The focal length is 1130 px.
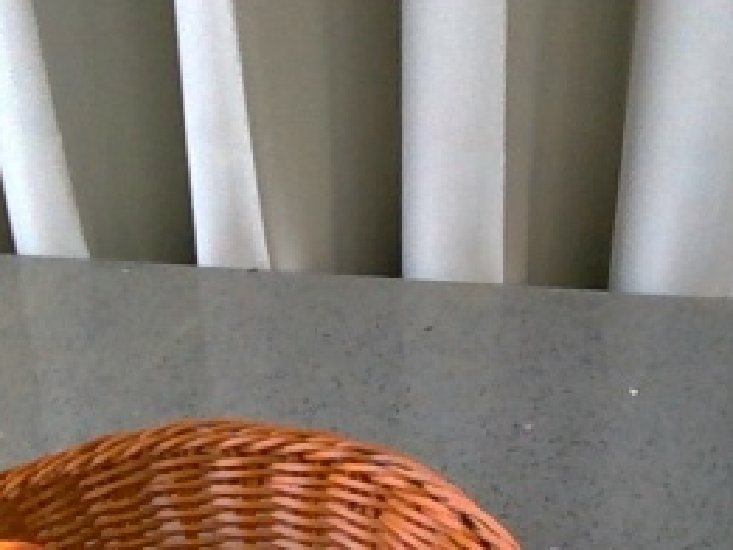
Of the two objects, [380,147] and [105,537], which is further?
[380,147]

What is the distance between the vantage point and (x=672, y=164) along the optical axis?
2.114 ft

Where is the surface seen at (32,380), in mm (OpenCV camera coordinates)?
(-178, 57, 601)

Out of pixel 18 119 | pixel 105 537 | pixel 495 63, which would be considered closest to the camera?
pixel 105 537

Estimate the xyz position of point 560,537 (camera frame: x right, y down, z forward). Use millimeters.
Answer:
(84, 114, 476)

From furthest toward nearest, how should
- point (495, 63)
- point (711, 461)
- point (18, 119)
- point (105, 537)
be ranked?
point (18, 119) > point (495, 63) > point (711, 461) > point (105, 537)

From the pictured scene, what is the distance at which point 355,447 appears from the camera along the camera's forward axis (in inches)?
16.12

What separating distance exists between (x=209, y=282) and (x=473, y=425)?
21.9 cm

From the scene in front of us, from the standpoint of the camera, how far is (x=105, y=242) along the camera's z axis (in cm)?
72.7

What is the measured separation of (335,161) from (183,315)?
0.130 metres

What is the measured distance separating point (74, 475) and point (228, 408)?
16.4 centimetres

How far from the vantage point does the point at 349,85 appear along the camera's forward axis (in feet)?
2.193

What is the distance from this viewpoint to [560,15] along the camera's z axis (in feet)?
2.060

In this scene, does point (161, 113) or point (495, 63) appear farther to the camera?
point (161, 113)

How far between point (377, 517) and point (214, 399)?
0.199m

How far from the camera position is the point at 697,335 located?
0.634 metres

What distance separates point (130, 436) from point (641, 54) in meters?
0.373

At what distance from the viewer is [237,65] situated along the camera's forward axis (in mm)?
627

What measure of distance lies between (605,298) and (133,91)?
0.313 m

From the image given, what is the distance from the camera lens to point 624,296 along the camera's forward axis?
0.678 metres

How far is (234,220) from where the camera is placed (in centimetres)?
68.8

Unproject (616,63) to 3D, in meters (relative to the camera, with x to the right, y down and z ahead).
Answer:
(0.146, -0.123, 0.660)

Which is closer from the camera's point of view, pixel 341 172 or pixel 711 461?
pixel 711 461
